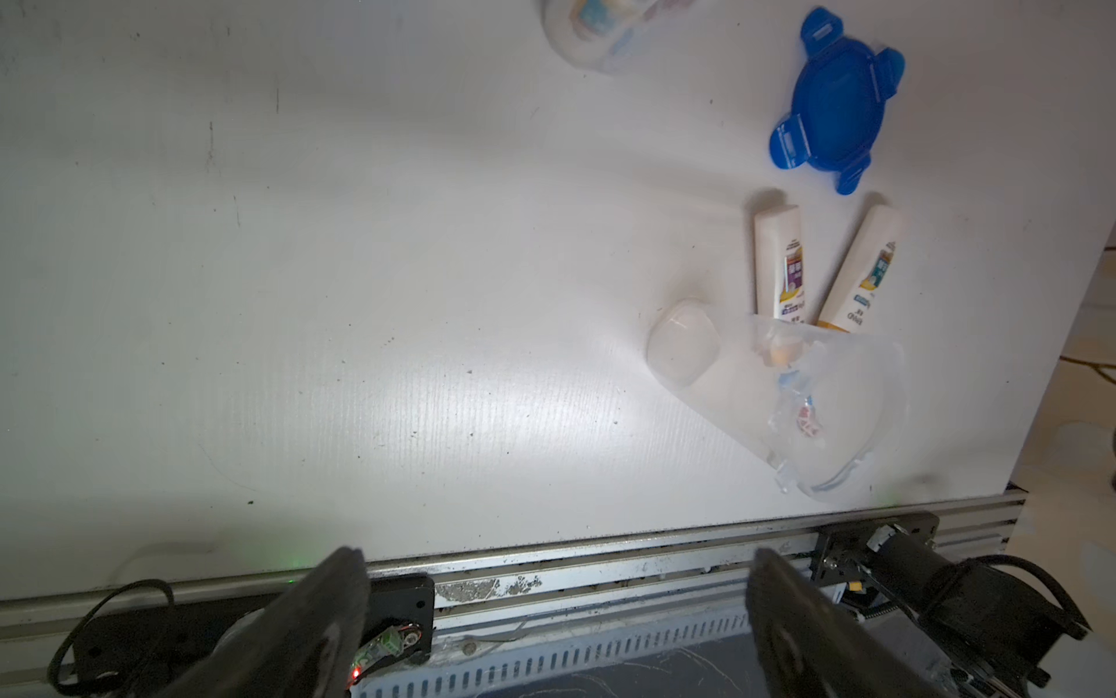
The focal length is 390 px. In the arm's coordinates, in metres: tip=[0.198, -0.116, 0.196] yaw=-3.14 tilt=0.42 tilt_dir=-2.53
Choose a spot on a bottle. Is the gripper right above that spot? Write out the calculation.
Bottle: pixel (869, 257)
Spot straight below the gripper: (461, 365)
Gap right in the picture ≈ 0.335 m
Gap up in the picture ≈ 0.065 m
Picture right, in the arm's axes = (cos(yaw), sin(yaw)) = (cos(-3.14), sin(-3.14)) = (-1.000, -0.002)
Picture up, in the arm's axes = (-sin(yaw), cos(yaw)) = (0.002, -1.000)
Move = gap right × picture right + gap up × picture up = 0.335 × (-1.000, -0.002) + 0.065 × (0.002, -1.000) = (-0.335, -0.066) m
Goal = tip + move = (0.198, -0.116) + (-0.335, -0.066) = (-0.137, -0.182) m
Length of the move = √((-0.335)² + (-0.066)²) = 0.341 m
Lined up (within 0.02 m)? 0.341 ≥ 0.02, so no
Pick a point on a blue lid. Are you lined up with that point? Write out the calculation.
Blue lid: pixel (827, 134)
Spot straight below the gripper: (461, 365)
Gap right in the picture ≈ 0.284 m
Gap up in the picture ≈ 0.153 m
Picture right, in the arm's axes = (cos(yaw), sin(yaw)) = (cos(-3.14), sin(-3.14)) = (-1.000, -0.002)
Picture up, in the arm's axes = (-sin(yaw), cos(yaw)) = (0.002, -1.000)
Move = gap right × picture right + gap up × picture up = 0.284 × (-1.000, -0.002) + 0.153 × (0.002, -1.000) = (-0.284, -0.154) m
Goal = tip + move = (0.198, -0.116) + (-0.284, -0.154) = (-0.086, -0.270) m
Length of the move = √((-0.284)² + (-0.154)²) = 0.323 m
Lined up (within 0.02 m)? 0.323 ≥ 0.02, so no
